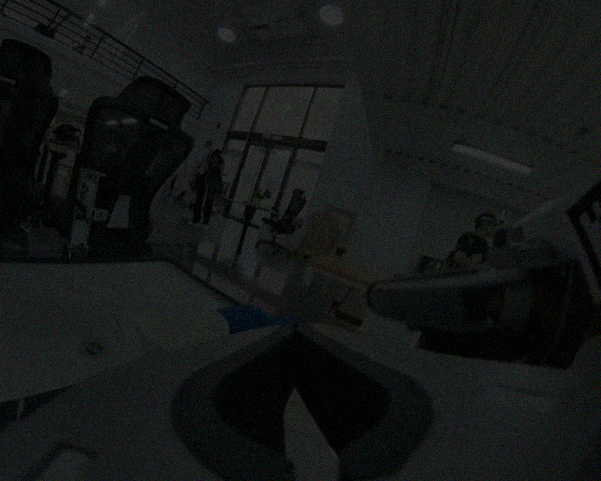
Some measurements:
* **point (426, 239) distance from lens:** 4.1 m
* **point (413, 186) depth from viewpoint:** 4.0 m
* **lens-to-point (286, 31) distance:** 3.8 m
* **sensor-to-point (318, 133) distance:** 4.9 m
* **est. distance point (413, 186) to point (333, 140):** 2.0 m
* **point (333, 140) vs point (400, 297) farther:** Point (333, 140)
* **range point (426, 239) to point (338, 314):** 2.8 m
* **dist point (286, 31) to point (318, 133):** 2.7 m
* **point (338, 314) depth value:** 2.5 m
